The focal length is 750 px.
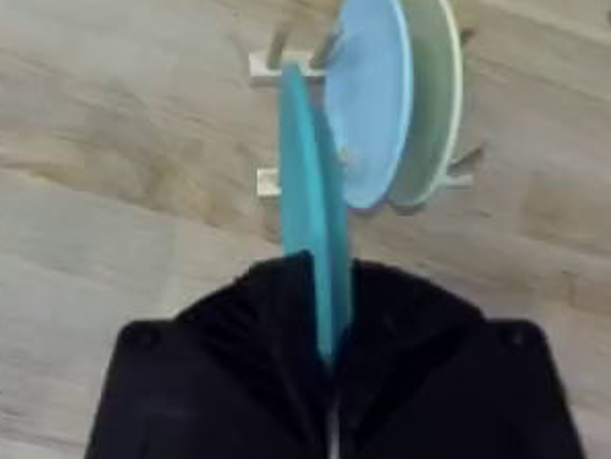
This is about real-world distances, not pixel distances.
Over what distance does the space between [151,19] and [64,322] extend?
17.8cm

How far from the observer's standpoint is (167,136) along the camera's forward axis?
42.9 centimetres

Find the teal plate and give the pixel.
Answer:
(315, 221)

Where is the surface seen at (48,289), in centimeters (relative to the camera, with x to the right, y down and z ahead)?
(-13.8, 3.2, 41.0)

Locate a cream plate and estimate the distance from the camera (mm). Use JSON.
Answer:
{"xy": [437, 58], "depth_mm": 348}

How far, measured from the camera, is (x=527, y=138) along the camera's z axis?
46.0 cm

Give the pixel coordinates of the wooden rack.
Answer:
(276,68)

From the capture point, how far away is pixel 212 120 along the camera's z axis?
434 millimetres

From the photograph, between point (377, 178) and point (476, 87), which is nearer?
point (377, 178)

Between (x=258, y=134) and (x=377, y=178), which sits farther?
(x=258, y=134)

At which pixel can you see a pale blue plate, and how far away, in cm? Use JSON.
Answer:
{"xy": [367, 68], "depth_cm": 37.4}

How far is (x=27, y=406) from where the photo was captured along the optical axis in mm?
401

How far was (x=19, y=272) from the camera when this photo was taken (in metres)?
0.409

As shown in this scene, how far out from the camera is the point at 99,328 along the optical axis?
41.1 cm

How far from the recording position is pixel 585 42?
0.474 metres

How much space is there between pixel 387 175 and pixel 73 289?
18.5 centimetres

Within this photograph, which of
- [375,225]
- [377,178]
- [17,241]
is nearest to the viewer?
[377,178]

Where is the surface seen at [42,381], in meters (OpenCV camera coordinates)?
(-0.139, 0.081, 0.403)

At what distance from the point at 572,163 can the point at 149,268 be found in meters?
0.263

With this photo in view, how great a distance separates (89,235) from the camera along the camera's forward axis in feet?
1.365

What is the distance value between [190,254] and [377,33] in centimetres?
15.9
